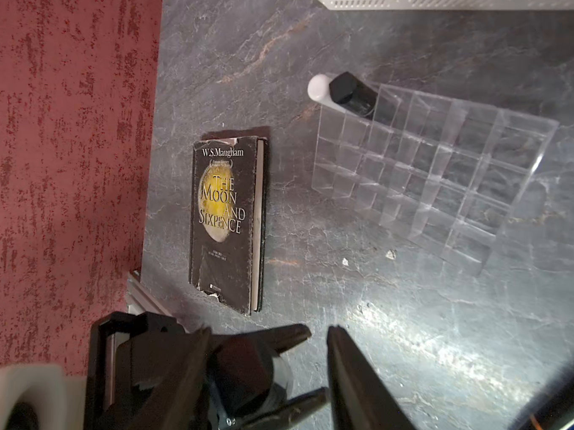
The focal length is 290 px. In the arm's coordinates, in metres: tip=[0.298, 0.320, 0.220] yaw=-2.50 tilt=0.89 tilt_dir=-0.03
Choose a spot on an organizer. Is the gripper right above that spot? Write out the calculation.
Organizer: pixel (433, 168)
Spot straight below the gripper: (436, 256)
Error right in the picture ≈ -0.001 m
Error up in the picture ≈ 0.069 m
Picture right, in the arm's axes = (cos(yaw), sin(yaw)) = (cos(-2.50), sin(-2.50)) = (-0.801, -0.598)
Picture up, in the arm's axes = (-sin(yaw), cos(yaw)) = (0.598, -0.801)
Move = error right * picture right + error up * picture up = -0.001 * (-0.801, -0.598) + 0.069 * (0.598, -0.801) = (0.042, -0.055) m
New position = tip + move = (0.298, 0.320) + (0.042, -0.055) = (0.340, 0.265) m
Distance to move = sqrt(0.042^2 + (-0.055)^2) = 0.069 m
Lined up (within 0.02 m)? 0.069 >= 0.02, so no
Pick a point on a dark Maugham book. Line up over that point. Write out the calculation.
Dark Maugham book: pixel (229, 162)
Spot straight below the gripper: (436, 256)
Error right in the picture ≈ -0.246 m
Error up in the picture ≈ 0.089 m
Picture right, in the arm's axes = (cos(yaw), sin(yaw)) = (cos(-2.50), sin(-2.50)) = (-0.801, -0.598)
Picture up, in the arm's axes = (-sin(yaw), cos(yaw)) = (0.598, -0.801)
Move = error right * picture right + error up * picture up = -0.246 * (-0.801, -0.598) + 0.089 * (0.598, -0.801) = (0.250, 0.076) m
New position = tip + move = (0.298, 0.320) + (0.250, 0.076) = (0.548, 0.396) m
Distance to move = sqrt(0.250^2 + 0.076^2) = 0.261 m
Lined up to begin with (within 0.02 m)? 0.261 >= 0.02, so no
